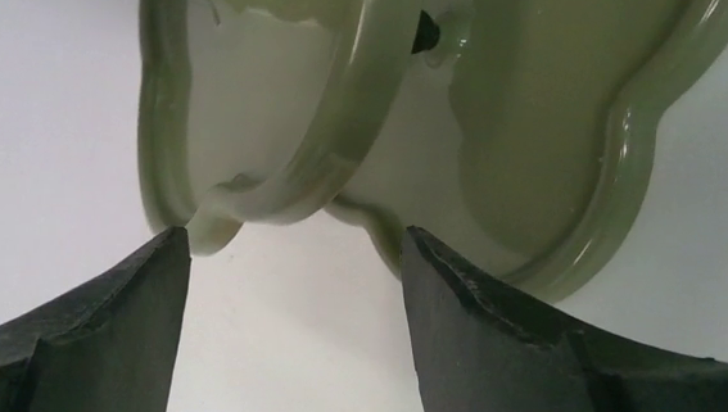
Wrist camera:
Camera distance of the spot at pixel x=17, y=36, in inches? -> ~22.9 inches
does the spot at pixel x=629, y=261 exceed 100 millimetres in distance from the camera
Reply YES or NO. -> YES
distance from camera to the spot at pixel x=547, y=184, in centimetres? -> ~25.6 centimetres
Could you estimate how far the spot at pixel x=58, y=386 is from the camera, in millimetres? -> ~64 millimetres
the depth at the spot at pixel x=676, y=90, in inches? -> ~8.5 inches
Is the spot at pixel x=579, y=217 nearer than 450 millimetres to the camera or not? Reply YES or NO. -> YES
